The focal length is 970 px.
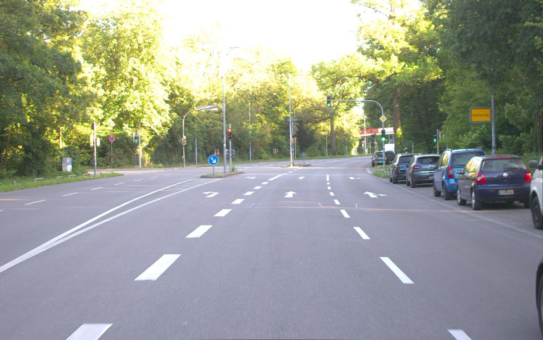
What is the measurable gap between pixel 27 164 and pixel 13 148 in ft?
16.6

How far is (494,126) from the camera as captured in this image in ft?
178

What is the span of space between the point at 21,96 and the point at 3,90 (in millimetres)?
7071

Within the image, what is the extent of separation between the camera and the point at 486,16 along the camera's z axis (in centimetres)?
4037

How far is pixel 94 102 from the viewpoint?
6340cm

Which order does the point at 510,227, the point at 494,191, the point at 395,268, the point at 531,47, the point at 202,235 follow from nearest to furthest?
the point at 395,268 → the point at 202,235 → the point at 510,227 → the point at 494,191 → the point at 531,47

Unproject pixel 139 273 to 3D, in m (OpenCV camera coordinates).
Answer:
(-1.66, 1.36, 12.39)

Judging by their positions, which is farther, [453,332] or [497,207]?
[497,207]

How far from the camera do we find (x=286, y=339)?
8097 millimetres

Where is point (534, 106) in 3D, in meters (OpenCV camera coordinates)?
(13.41, -3.00, 48.95)

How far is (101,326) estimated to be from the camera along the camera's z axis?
864cm

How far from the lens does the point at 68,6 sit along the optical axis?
54.8 meters

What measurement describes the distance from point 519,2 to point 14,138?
3536 centimetres

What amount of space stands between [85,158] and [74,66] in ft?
67.9

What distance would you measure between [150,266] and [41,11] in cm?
3758

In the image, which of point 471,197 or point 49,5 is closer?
point 471,197

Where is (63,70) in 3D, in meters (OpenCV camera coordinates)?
(-11.81, -5.47, 55.40)

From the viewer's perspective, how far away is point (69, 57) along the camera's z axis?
5150cm

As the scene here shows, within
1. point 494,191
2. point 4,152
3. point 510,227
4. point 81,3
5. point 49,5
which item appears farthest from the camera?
point 4,152

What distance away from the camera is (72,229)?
1912 centimetres

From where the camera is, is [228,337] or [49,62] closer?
[228,337]

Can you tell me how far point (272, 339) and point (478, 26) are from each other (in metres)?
35.2

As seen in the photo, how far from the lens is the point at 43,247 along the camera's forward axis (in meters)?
15.5
